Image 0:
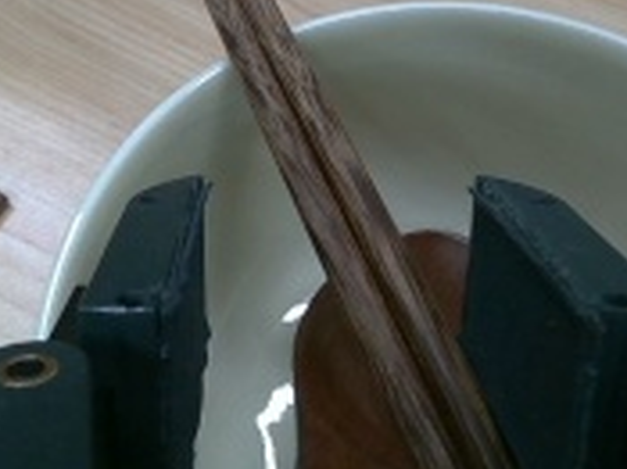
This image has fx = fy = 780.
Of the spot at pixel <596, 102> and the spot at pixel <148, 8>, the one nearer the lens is the spot at pixel <596, 102>.
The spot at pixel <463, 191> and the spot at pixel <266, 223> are 4.2 centimeters apart.
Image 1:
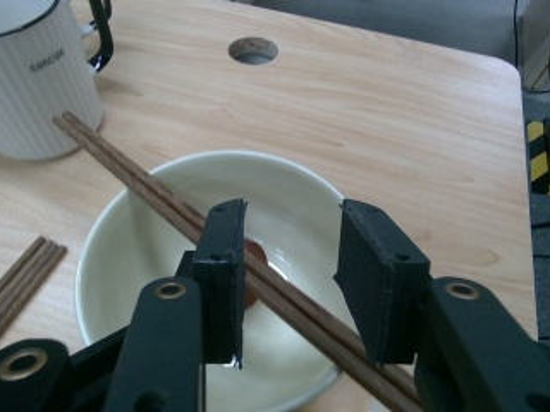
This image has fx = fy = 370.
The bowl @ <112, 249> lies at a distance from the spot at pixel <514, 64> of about 167.9 centimeters.
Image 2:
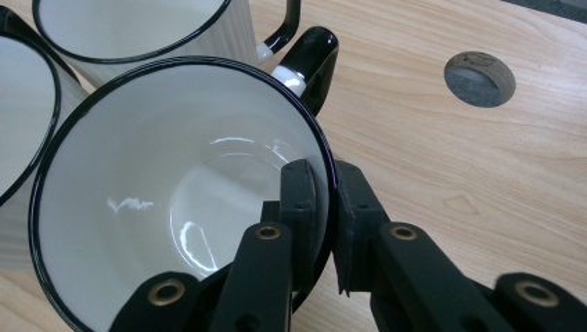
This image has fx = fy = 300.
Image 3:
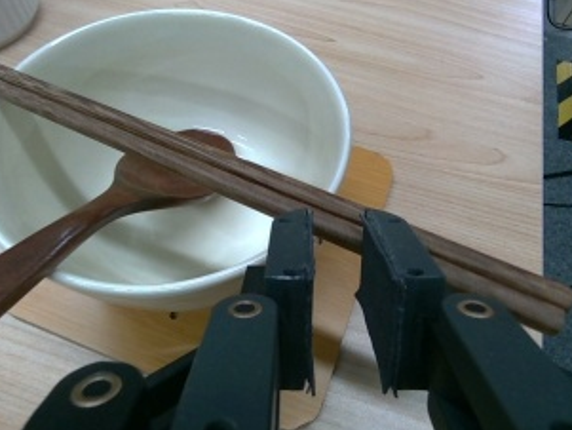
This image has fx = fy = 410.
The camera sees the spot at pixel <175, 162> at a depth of 12.3 centimeters.
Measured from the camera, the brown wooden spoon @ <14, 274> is 9.8 centimeters away.
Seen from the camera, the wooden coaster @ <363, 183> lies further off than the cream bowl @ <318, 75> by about 5.5 centimeters.
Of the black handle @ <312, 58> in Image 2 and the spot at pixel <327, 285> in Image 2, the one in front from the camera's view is the black handle @ <312, 58> in Image 2.
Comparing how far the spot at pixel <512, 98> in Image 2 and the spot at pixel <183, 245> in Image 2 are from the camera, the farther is the spot at pixel <512, 98> in Image 2.
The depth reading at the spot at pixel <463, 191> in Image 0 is 16.2 centimeters.
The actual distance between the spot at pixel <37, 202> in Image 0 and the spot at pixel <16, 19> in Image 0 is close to 6.2 centimeters.
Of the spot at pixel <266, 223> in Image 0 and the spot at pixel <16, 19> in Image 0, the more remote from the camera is the spot at pixel <16, 19> in Image 0.
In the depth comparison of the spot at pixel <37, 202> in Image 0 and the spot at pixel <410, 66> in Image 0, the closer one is the spot at pixel <410, 66> in Image 0.
